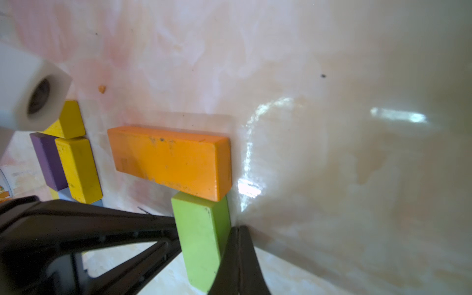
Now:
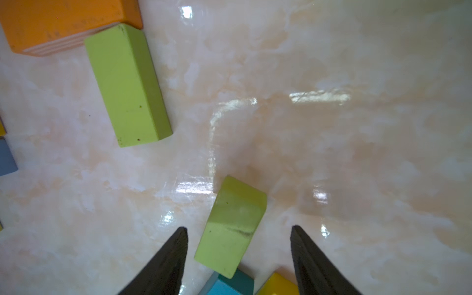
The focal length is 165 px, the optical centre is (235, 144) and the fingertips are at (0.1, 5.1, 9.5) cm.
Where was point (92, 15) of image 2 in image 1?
[188, 186]
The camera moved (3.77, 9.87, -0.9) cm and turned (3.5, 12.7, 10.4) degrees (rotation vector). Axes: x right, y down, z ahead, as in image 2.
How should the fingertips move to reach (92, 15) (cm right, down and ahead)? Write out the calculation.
Same point in image 1: (188, 186)
Lens distortion: small
Without the rotation = (188, 186) rotated by (-3.5, -12.7, -10.4) degrees = (154, 214)
Parallax in y = 214 - 15 = 199 px
Pixels from centre = 214 - 144 = 70 px
Depth = (focal length * move down - pixels from centre * move ahead) / parallax = (165 * 9.87 - 70 * (-0.9)) / 199 = (1628.55 - (-63)) / 199 = 1691.55 / 199 = 8.5 cm
Right of the camera ≈ -7.4 cm
Down from the camera ≈ -6.2 cm
Offset = (right, down, depth) - fingertips = (-7.4, -6.2, 8.5) - (0.1, 5.1, 9.5) = (-7.5, -11.3, -1.0) cm
Between the fingers? no
